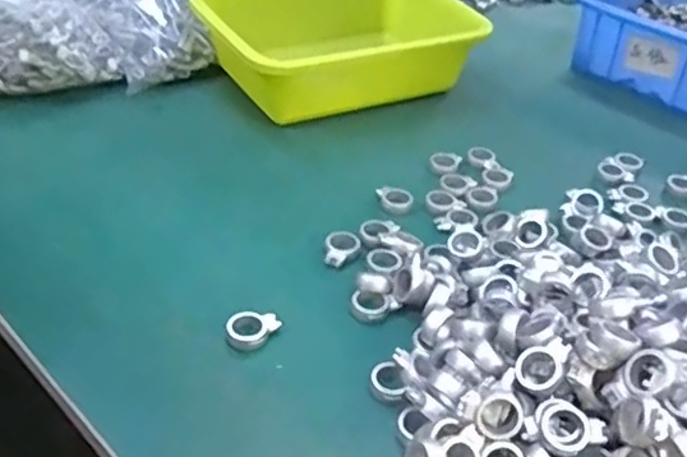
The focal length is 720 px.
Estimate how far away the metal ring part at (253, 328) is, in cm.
45.7
